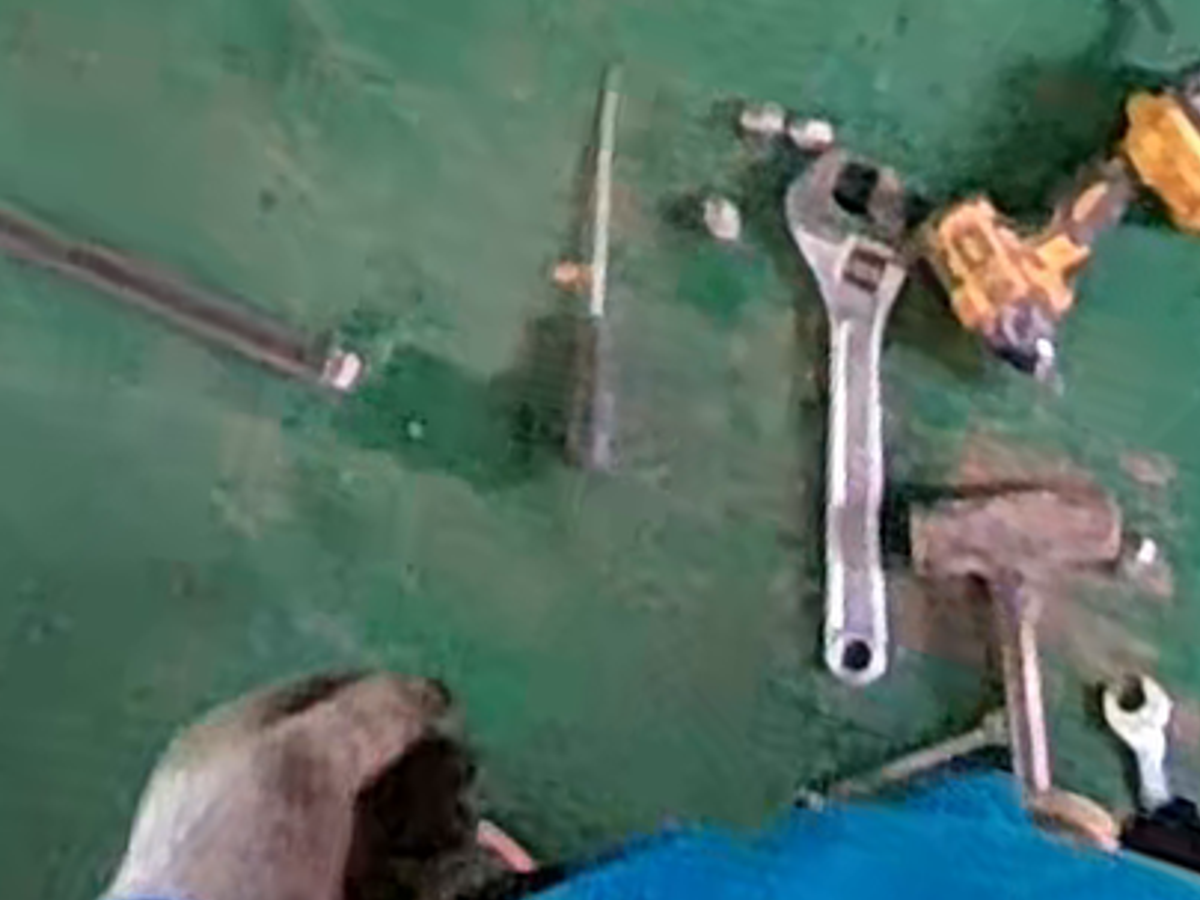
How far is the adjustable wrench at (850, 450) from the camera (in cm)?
154.3
